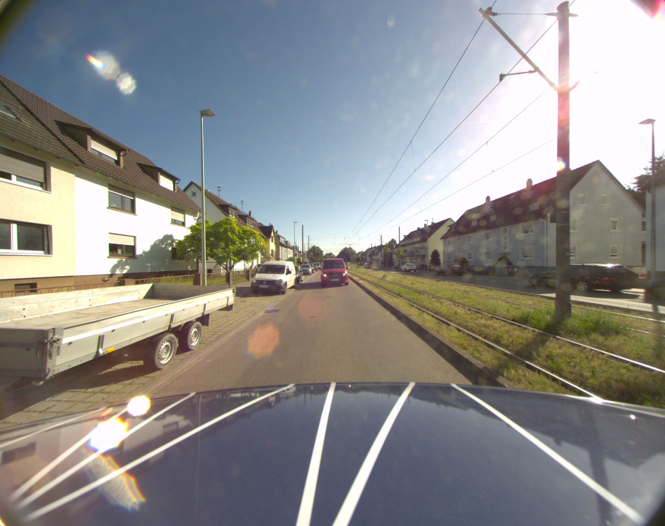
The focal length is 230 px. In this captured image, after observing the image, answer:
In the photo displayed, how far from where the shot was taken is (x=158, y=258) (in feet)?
54.3

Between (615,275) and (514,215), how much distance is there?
73.3 feet

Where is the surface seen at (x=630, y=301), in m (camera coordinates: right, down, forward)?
(12.89, 1.54, 10.16)

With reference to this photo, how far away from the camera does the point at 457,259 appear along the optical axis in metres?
35.4

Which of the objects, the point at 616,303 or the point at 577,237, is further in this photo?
the point at 577,237

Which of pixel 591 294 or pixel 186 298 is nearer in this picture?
pixel 186 298

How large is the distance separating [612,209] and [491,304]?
95.4ft

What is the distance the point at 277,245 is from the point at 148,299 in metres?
53.6

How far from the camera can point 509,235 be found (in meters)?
29.5

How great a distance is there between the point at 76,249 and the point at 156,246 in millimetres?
5103

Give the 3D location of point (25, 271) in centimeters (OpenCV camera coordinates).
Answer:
(-1228, 25, 931)

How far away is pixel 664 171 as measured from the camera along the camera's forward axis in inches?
652

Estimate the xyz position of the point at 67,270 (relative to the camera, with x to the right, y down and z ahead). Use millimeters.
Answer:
(-12286, 241, 10767)

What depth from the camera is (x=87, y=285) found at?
11.7 metres

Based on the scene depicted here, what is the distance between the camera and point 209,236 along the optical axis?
55.5 feet

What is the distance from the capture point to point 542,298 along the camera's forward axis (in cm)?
1067

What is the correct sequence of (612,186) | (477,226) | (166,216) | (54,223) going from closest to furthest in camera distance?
(54,223) → (166,216) → (612,186) → (477,226)

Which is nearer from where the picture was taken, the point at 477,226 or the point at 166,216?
the point at 166,216

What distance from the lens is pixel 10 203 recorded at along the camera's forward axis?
8864mm

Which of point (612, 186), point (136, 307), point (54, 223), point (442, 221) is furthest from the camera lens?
point (442, 221)

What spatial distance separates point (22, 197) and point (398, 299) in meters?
15.8

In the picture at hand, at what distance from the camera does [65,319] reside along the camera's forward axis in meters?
4.01

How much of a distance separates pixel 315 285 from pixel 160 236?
1161 cm
